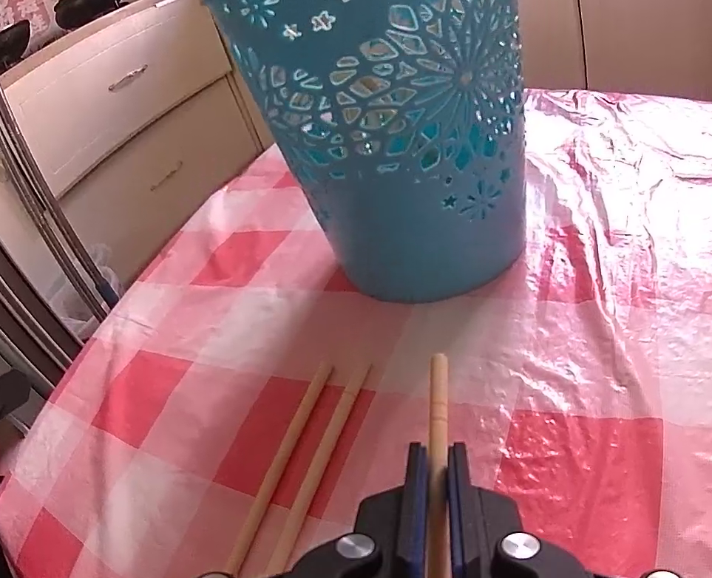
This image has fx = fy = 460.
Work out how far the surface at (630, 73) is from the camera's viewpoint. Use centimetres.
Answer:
Roughly 86.2 cm
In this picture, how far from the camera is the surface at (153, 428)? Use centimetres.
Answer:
Roughly 20.4 cm
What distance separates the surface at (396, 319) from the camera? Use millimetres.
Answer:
Roughly 206 mm
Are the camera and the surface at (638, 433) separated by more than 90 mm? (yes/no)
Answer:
Yes
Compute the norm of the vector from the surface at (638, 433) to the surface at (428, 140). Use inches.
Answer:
Roughly 4.9 in
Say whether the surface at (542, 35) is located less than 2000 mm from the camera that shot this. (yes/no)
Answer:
Yes
